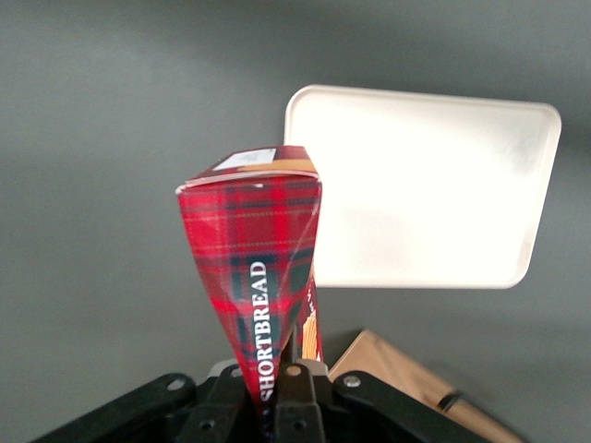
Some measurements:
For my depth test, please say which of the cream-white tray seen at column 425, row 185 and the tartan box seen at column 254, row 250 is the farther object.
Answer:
the cream-white tray
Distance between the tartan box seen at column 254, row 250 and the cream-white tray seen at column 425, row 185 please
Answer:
44.3 cm
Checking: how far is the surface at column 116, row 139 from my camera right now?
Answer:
44.2 cm
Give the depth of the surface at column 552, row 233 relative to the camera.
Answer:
53.9 cm
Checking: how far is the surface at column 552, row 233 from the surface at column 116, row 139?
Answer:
63.0 cm
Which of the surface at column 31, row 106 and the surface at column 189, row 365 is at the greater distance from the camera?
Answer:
the surface at column 189, row 365
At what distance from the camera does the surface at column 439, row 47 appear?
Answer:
45.4 cm
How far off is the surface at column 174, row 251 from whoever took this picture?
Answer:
48.5 cm
